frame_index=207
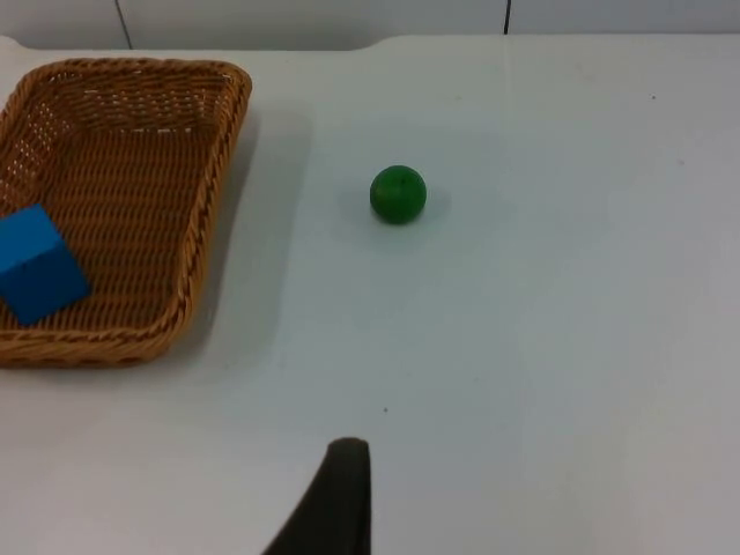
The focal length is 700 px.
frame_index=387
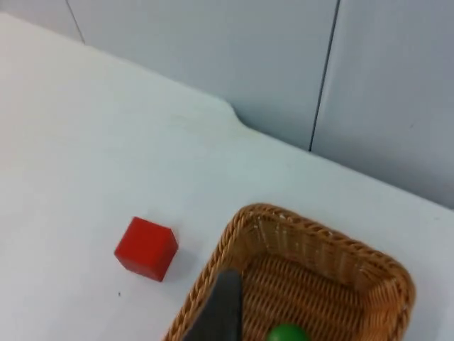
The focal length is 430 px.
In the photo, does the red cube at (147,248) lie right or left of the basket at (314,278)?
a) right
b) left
b
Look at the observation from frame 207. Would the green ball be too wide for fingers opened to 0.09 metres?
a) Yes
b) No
b
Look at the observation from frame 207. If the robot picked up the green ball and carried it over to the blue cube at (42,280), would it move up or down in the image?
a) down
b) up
a
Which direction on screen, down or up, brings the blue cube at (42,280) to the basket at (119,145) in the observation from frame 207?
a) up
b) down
a
